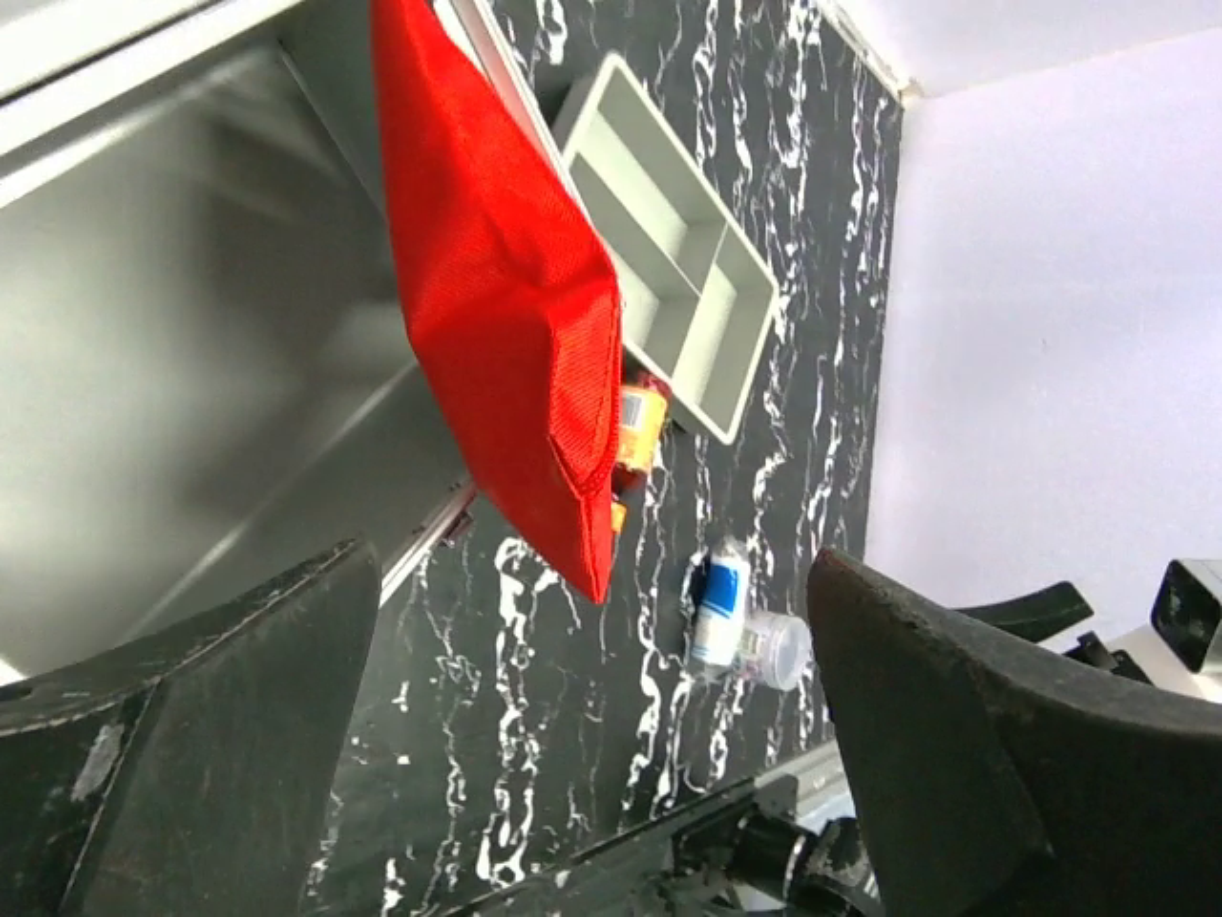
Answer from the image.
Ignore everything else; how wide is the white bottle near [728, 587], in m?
0.035 m

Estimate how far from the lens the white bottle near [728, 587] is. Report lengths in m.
0.577 m

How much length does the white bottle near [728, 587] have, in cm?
11.1 cm

